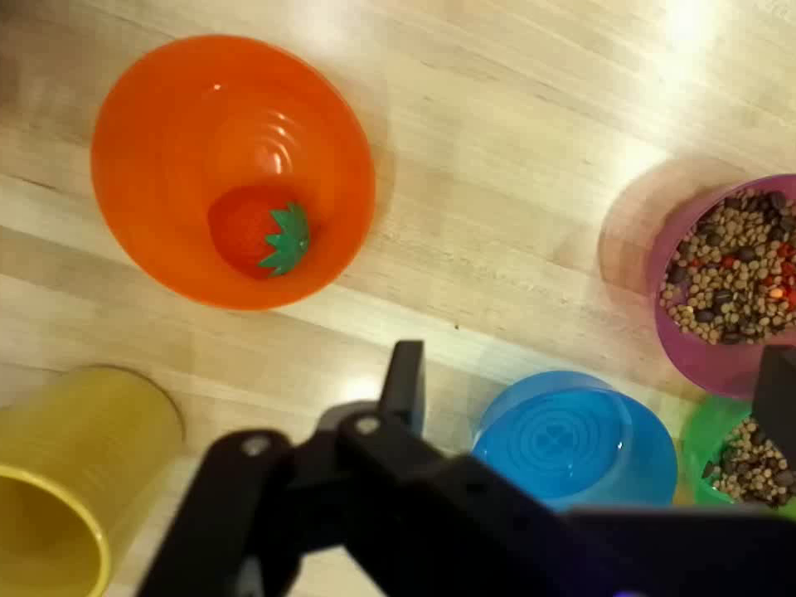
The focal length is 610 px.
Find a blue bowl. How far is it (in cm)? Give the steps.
Position in the image: (555, 440)
Endpoints: (495, 399), (671, 498)
Apparent size = sqrt((671 - 495)^2 + (498 - 399)^2) = 202 px
Real size: about 11.3 cm
Depth = focal length * real size / apparent size = 610 * 11.3 / 202 = 34.1 cm
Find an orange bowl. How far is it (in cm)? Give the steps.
Position in the image: (230, 174)
Endpoints: (174, 291), (292, 55)
Apparent size = sqrt((292 - 174)^2 + (291 - 55)^2) = 264 px
Real size: about 12.0 cm
Depth = focal length * real size / apparent size = 610 * 12.0 / 264 = 27.7 cm
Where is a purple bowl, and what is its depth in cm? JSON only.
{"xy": [765, 273], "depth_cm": 33.3}
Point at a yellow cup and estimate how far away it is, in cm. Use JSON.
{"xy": [108, 444], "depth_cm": 28.3}
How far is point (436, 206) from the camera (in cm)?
32.4
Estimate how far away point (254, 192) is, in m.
0.285
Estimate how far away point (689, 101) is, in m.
0.316
